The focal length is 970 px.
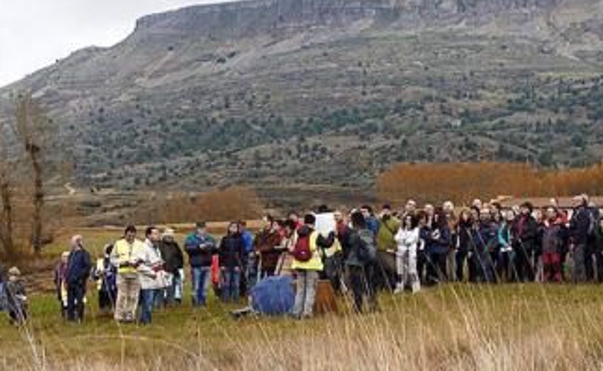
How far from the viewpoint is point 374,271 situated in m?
18.2

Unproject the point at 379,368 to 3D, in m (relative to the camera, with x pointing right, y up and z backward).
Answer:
(0.41, -0.97, -5.07)

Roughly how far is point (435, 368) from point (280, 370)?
5.91 feet

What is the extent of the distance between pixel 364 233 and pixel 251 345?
6.35 meters

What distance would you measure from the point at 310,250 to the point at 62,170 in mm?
48536

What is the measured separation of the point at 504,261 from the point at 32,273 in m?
36.1

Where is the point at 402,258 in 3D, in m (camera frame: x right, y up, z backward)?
(2.14, -1.55, -20.51)

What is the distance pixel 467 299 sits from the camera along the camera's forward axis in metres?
14.1

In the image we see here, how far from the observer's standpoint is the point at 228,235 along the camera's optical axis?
21.6m

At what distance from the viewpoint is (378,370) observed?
18.2 ft

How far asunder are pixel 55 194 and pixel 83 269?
4427 centimetres

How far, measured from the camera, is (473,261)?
68.2 ft

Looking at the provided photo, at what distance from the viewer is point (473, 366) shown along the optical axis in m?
6.34

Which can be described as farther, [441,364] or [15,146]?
[15,146]

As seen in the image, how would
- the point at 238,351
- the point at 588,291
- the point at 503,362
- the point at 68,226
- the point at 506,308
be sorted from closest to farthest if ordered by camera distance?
the point at 503,362, the point at 238,351, the point at 506,308, the point at 588,291, the point at 68,226

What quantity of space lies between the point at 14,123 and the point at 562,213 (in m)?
51.0

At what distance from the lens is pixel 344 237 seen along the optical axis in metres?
19.6

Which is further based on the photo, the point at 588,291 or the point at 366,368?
the point at 588,291

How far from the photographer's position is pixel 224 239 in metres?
21.8

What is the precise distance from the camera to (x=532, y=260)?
1983 cm

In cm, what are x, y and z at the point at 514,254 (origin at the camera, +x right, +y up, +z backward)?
(443, -144, -2016)

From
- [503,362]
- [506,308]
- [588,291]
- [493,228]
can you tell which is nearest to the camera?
[503,362]
